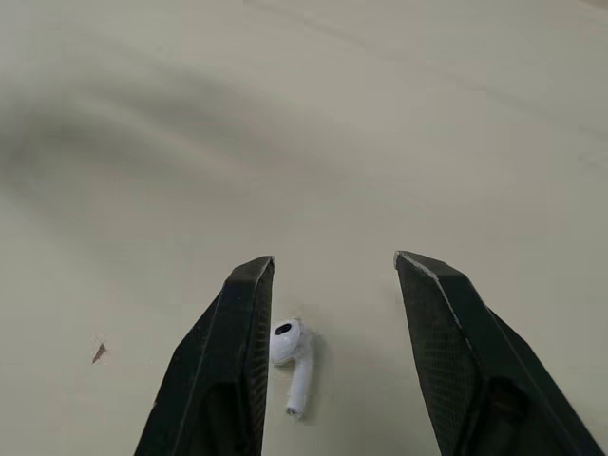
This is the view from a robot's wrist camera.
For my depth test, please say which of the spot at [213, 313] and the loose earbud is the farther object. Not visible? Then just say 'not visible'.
The loose earbud.

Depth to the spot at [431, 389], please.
0.076 m.

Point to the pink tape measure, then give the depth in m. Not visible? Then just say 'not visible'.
not visible

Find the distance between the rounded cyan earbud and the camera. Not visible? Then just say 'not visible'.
not visible

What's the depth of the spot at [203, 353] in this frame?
0.063 m.

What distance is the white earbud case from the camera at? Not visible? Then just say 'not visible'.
not visible

